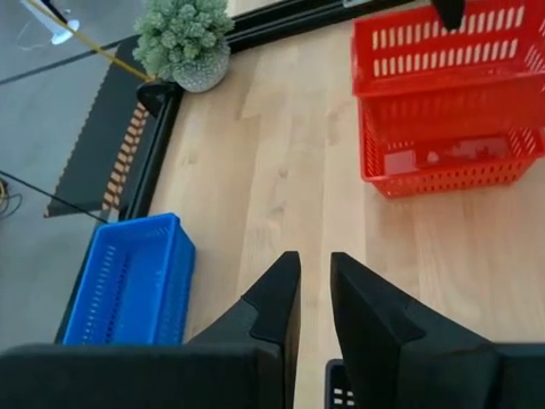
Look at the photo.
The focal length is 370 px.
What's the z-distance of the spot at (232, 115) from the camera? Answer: 0.546 m.
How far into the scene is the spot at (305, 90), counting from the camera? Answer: 0.510 m.
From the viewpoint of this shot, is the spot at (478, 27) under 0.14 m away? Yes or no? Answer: No.
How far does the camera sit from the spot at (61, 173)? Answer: 2.201 m.
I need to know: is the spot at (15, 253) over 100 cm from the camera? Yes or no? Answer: Yes.
